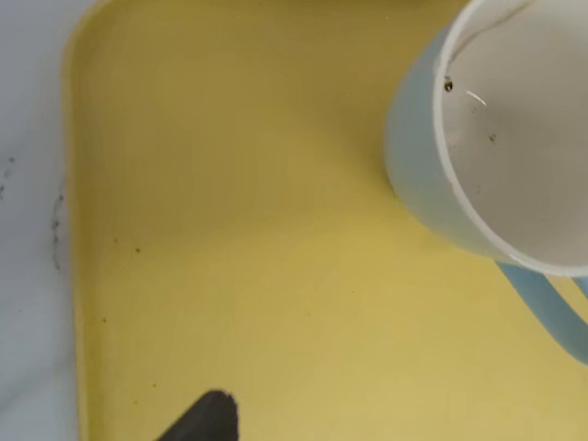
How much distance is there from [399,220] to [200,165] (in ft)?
0.27

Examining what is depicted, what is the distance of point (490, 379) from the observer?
24.5 cm

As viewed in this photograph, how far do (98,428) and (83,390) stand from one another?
0.01 metres

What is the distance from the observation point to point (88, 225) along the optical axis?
0.23 m

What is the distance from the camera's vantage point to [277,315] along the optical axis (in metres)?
0.24

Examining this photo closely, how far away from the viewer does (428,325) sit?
0.796 feet

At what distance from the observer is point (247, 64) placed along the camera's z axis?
9.20 inches

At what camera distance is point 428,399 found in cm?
24.3

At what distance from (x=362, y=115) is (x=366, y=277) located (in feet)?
0.21

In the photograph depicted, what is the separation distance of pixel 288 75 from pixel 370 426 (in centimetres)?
13.8

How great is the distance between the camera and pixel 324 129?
0.24 m

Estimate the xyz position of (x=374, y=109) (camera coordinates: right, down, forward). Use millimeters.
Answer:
(34, -45, 239)

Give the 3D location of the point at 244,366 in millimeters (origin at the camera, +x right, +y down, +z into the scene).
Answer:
(-15, 49, 237)

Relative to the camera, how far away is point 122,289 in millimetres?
233

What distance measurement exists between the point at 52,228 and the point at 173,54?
0.07 meters

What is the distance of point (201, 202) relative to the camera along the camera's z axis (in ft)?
0.77

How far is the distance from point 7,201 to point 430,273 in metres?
0.16

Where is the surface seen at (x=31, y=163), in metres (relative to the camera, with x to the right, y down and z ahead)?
(-0.088, -0.022, 0.233)
